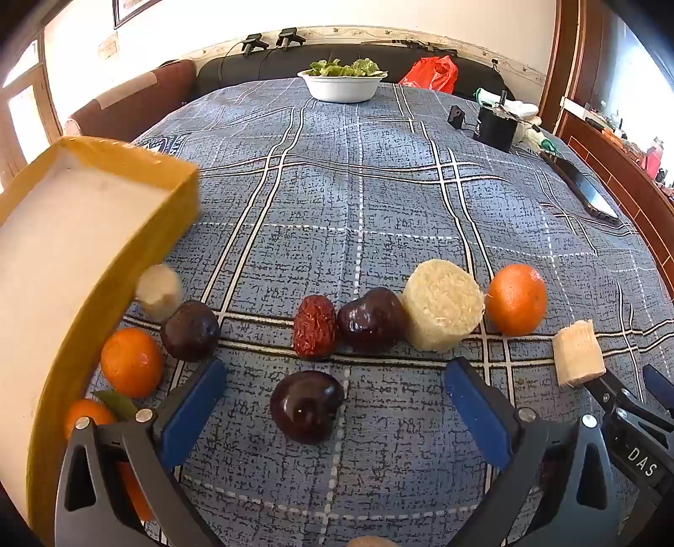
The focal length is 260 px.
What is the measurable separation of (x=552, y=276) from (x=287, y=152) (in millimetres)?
253

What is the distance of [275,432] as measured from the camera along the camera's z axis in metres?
0.09

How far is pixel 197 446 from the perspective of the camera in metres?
0.09

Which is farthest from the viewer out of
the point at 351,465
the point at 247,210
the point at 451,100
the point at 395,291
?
the point at 451,100

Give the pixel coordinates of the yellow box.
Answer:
[97, 236]

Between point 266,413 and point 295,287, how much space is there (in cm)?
6.8

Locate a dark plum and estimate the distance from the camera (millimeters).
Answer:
[306,406], 83 millimeters

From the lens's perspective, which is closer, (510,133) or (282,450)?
(282,450)

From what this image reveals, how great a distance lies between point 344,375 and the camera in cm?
11.0

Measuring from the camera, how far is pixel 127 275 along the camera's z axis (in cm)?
11.7

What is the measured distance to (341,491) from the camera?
0.08 meters

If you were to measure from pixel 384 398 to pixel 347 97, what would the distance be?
416mm

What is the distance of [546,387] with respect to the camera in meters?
0.10

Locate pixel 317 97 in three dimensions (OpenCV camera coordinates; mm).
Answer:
(-30, -310, 352)

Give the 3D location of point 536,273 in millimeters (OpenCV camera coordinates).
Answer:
(105, -5, 106)

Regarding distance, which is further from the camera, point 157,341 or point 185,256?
point 185,256

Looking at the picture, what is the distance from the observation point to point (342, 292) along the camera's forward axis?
0.14m

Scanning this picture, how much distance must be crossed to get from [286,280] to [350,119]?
0.21 metres

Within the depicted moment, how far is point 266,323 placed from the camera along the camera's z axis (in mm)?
126
